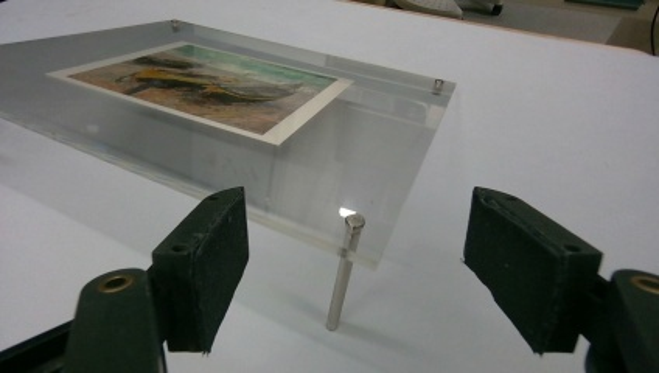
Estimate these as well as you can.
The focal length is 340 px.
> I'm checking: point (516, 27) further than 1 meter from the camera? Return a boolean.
True
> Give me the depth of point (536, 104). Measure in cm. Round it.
30
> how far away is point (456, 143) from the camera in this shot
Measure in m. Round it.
0.26
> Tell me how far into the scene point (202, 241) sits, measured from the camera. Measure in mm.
71
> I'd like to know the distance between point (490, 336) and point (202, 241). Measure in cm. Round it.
16
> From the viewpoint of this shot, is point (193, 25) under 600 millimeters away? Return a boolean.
True
